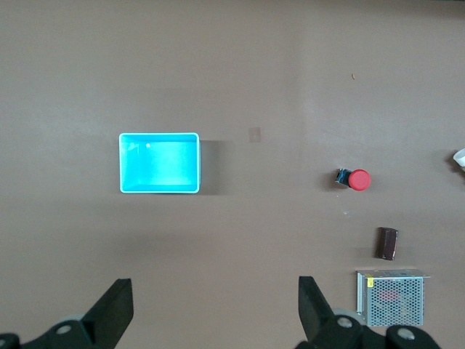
In this image, the red button near [359, 178] sits on the gripper's right.
In the pointing direction, the distance still to close between the jaws and the red button near [359, 178] is 34cm.
